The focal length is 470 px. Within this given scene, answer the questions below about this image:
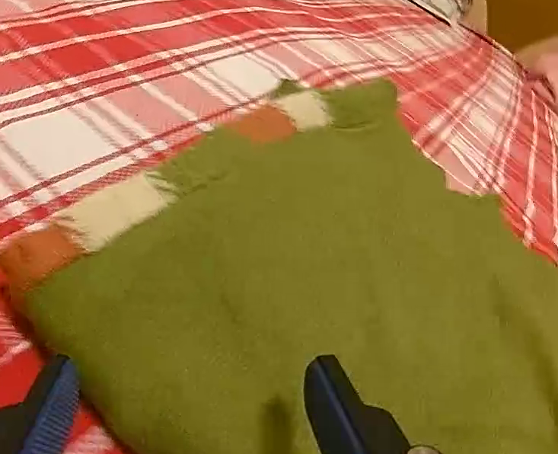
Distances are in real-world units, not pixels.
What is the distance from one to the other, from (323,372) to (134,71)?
22.7 cm

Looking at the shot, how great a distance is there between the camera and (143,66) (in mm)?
274

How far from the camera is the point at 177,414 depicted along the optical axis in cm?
11.9

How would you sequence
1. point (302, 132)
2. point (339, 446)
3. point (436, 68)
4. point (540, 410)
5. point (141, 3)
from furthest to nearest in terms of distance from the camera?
point (436, 68), point (141, 3), point (302, 132), point (540, 410), point (339, 446)

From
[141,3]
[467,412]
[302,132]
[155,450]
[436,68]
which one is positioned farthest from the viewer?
[436,68]

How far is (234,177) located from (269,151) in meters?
0.030

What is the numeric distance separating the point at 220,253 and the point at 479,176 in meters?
0.317

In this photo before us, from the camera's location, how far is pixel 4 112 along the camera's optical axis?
0.194m

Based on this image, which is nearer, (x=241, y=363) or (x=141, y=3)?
(x=241, y=363)

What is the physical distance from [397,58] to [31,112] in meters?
0.484

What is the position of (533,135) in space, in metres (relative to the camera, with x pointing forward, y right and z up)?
(0.657, 0.412, 0.144)

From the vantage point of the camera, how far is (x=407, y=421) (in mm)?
145

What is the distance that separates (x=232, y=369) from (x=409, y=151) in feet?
0.680

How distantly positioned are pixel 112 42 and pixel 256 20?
175 mm

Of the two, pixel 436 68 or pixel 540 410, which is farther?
pixel 436 68

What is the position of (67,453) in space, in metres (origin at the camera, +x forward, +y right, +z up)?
(0.109, -0.056, -0.064)

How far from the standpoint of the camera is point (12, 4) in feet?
0.908

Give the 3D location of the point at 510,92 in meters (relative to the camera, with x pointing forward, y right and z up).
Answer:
(0.843, 0.482, 0.269)

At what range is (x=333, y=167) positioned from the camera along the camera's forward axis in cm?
22.3

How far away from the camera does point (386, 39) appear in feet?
2.034

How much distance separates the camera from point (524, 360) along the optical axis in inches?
7.88

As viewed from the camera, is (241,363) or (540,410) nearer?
(241,363)

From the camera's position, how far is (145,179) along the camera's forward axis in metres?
0.160
